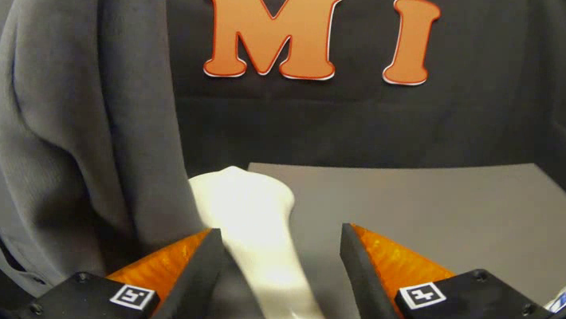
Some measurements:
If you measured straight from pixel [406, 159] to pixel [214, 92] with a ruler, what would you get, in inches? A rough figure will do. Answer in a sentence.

A straight line from pixel [406, 159] to pixel [214, 92] would be 27 inches long.

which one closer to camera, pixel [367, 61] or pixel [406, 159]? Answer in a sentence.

When pixel [367, 61] and pixel [406, 159] are compared by distance to the camera, the closer is pixel [367, 61].

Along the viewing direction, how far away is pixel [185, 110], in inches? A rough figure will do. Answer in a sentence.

The depth at pixel [185, 110] is 30 inches.

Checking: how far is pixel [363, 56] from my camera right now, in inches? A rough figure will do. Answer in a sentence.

Seen from the camera, pixel [363, 56] lies at a depth of 26 inches.

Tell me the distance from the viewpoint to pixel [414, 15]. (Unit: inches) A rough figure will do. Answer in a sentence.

Pixel [414, 15] sits 23 inches from the camera.

